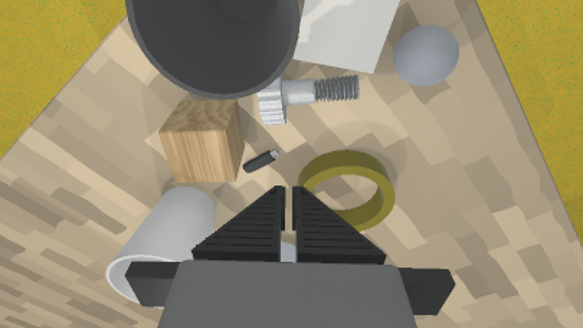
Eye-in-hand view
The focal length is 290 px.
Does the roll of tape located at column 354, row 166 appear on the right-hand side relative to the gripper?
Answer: Yes
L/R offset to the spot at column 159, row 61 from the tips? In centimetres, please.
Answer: Should be 6.0 centimetres to the left.
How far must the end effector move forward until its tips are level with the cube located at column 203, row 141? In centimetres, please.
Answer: Still 7.6 centimetres.
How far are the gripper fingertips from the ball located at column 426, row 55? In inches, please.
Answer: The ball located at column 426, row 55 is 5.1 inches away.
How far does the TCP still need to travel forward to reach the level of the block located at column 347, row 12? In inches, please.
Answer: 3.8 inches more.
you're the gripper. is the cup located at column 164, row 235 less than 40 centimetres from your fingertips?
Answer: Yes
